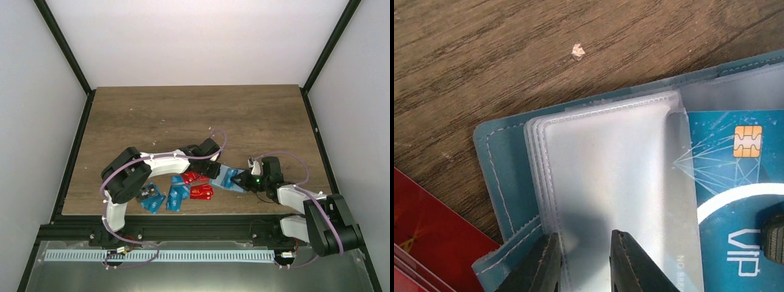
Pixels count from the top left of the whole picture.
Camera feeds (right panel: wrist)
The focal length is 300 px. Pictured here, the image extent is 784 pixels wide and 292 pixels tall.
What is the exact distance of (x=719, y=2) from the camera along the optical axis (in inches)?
5.13

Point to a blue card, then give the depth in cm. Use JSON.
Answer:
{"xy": [739, 178], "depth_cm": 10.3}

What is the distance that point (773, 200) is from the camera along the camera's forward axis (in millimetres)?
103

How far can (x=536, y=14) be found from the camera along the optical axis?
10.1 cm

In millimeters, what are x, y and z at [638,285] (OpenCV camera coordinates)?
(10, 29, 61)

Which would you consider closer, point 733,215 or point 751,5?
point 733,215

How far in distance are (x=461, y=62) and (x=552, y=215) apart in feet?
0.184

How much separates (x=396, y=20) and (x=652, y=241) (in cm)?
10.9

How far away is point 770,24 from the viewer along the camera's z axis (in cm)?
14.3

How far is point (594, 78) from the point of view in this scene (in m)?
0.110

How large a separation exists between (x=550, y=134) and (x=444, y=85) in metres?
0.037

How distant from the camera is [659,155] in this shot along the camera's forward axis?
0.339 ft

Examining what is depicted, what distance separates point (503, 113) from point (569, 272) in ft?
0.185

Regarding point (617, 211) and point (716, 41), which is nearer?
point (617, 211)

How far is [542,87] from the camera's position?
10.2 centimetres

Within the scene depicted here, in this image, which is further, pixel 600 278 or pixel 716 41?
pixel 716 41

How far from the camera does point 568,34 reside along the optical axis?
10.5cm

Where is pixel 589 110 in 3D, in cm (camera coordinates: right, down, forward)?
(0.0, -1.1, 9.2)
